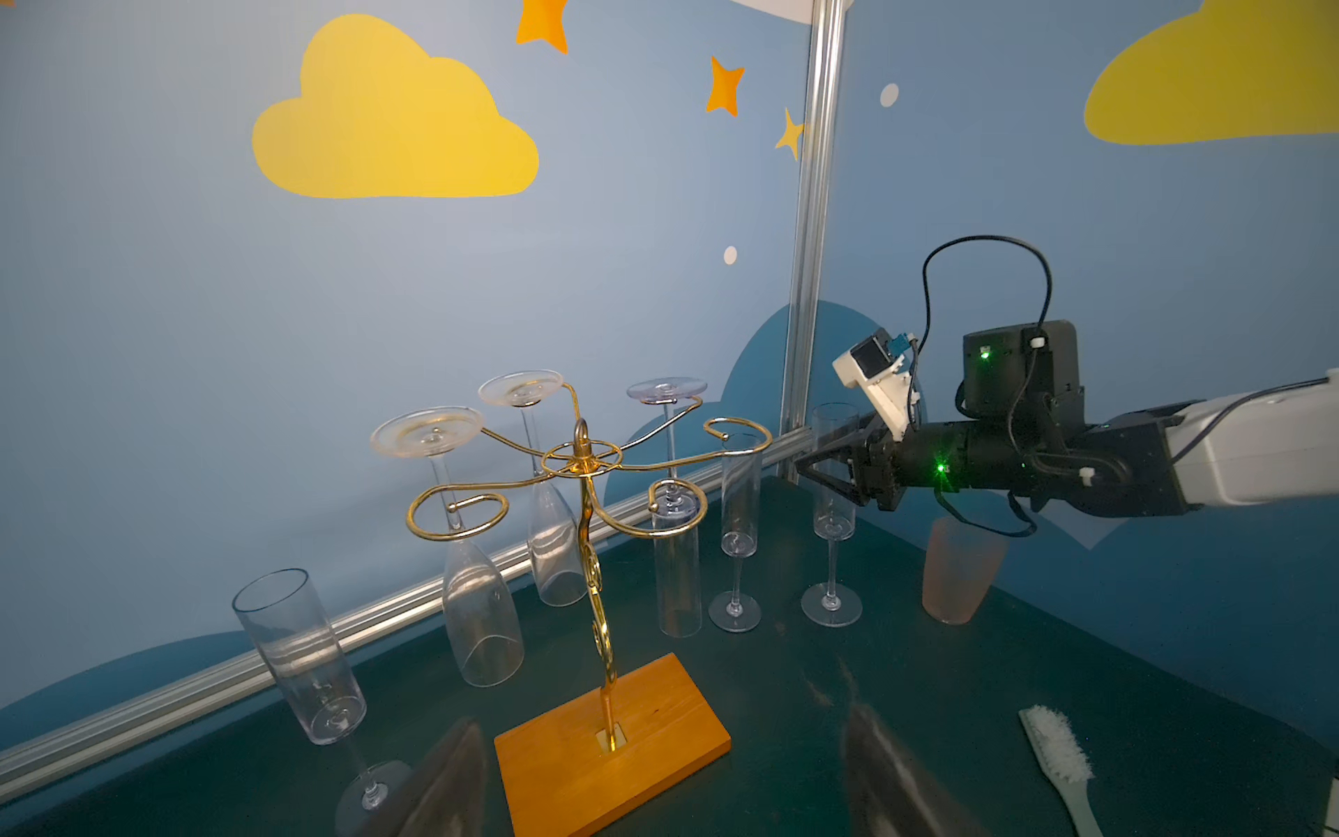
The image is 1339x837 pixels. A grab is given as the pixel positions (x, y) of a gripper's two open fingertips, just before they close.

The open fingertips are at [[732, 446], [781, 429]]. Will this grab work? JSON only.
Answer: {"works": false, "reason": "misses"}

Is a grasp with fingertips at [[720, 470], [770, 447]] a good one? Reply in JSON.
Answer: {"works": true}

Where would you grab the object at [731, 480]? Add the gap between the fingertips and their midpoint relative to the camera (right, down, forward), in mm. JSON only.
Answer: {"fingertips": [[704, 460], [787, 458]], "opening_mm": 89, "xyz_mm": [92, 4, 502]}

